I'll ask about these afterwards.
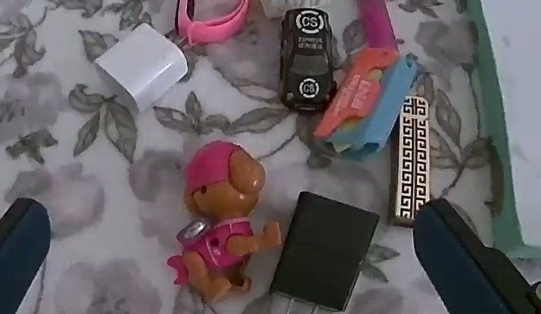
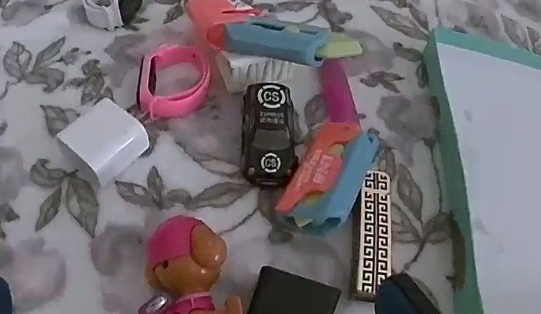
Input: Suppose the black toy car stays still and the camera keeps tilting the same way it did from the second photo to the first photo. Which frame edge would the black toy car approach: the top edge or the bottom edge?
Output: The top edge.
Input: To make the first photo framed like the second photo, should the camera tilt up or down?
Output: Up.
